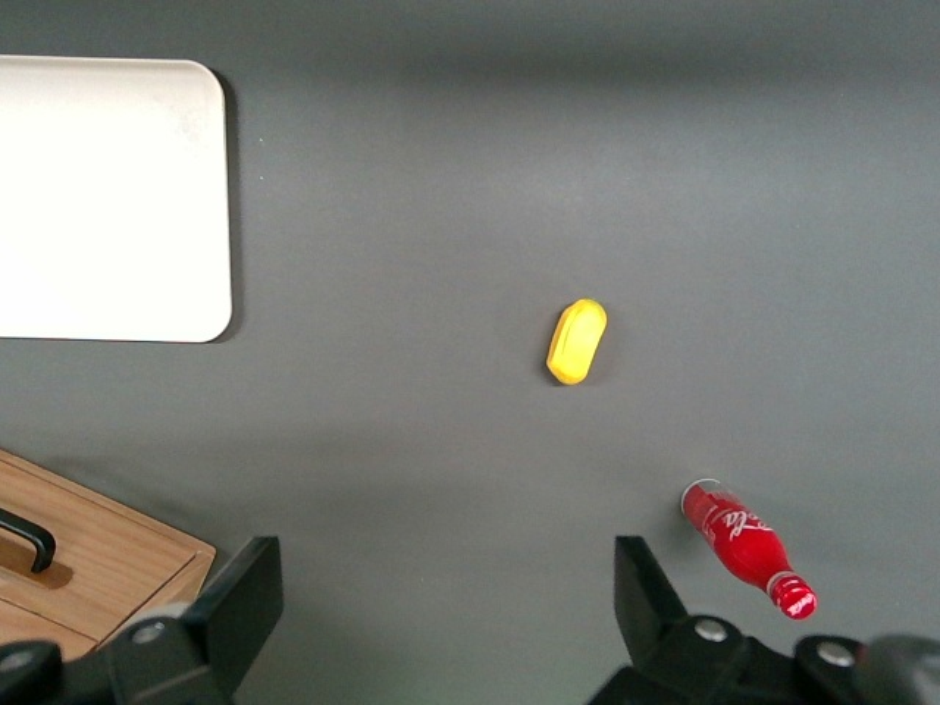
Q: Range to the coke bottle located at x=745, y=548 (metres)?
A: 0.470 metres
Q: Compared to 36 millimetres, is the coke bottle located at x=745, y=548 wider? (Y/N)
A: Y
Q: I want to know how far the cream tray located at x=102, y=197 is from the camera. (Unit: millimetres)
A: 547 millimetres
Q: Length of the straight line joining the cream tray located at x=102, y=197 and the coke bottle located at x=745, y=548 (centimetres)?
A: 67.4 centimetres
